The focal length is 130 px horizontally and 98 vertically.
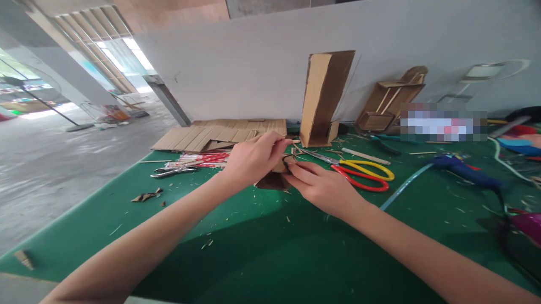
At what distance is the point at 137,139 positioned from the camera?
1990mm

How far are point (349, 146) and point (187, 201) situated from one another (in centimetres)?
46.5

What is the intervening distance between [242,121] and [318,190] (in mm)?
502

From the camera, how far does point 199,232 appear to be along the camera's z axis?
0.795 ft

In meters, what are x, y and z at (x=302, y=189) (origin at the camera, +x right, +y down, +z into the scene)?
(0.048, 0.074, 0.199)

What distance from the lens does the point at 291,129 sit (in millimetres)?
539

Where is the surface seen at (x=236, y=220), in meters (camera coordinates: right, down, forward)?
(-0.066, 0.175, 0.257)

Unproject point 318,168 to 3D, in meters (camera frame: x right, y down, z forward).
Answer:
(0.075, 0.034, 0.208)

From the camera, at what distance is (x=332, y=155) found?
1.306 ft

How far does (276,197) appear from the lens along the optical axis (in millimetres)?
294

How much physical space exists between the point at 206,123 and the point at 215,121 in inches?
1.53

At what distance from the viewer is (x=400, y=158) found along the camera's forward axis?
0.370 meters

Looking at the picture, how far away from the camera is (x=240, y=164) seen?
0.607 feet

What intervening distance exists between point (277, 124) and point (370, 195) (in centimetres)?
41.0

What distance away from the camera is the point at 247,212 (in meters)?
0.270

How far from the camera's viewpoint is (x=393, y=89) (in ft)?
1.257

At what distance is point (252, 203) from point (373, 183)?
0.274m
